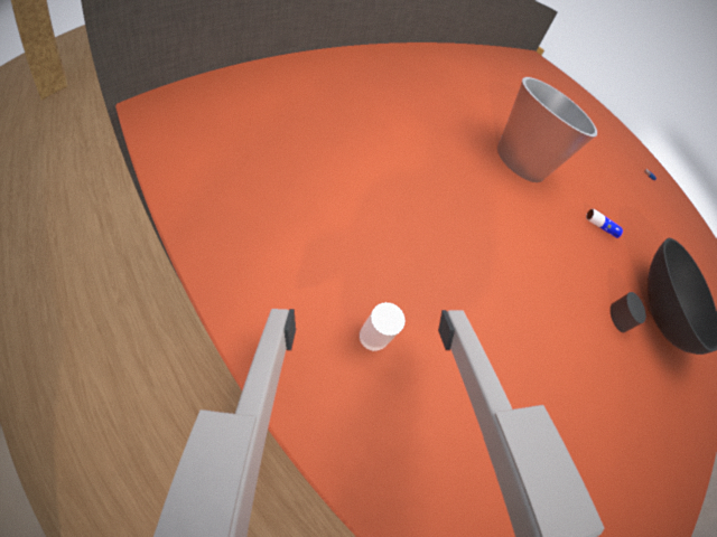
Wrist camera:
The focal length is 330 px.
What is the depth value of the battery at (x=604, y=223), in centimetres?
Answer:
~28.3 centimetres
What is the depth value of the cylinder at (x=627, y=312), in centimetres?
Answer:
~21.4 centimetres
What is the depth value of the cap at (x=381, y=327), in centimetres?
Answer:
~15.5 centimetres
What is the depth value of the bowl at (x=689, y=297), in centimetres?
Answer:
~25.2 centimetres
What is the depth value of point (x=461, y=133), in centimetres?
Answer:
~31.0 centimetres
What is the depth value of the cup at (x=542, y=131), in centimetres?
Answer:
~24.2 centimetres
